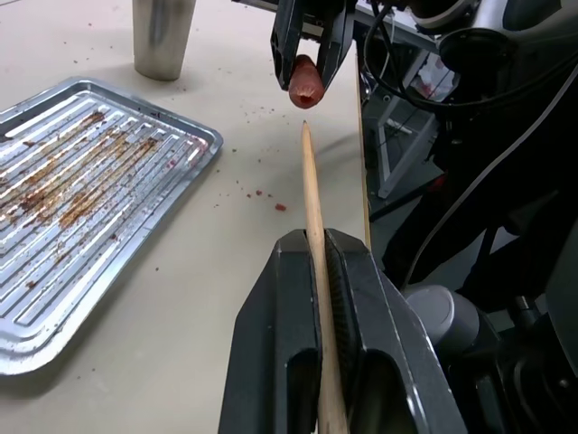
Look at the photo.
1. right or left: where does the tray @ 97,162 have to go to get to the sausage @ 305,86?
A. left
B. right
B
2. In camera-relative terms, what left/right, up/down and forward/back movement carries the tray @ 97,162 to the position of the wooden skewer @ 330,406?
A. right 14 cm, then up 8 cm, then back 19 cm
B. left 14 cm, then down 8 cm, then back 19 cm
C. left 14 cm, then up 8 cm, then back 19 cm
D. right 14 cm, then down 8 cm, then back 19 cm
D
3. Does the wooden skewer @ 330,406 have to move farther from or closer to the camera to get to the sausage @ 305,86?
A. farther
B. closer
A
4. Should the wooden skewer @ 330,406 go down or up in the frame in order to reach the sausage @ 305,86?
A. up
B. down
A
